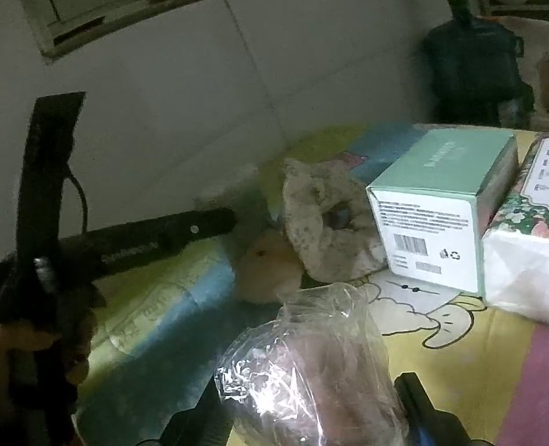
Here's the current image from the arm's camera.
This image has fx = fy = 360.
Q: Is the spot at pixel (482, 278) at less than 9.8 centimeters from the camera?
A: No
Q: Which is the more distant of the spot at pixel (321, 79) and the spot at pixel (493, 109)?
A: The spot at pixel (493, 109)
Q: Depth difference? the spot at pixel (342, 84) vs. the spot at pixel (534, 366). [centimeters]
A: 50.6 centimeters
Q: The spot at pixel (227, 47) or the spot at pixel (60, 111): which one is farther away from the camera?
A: The spot at pixel (227, 47)
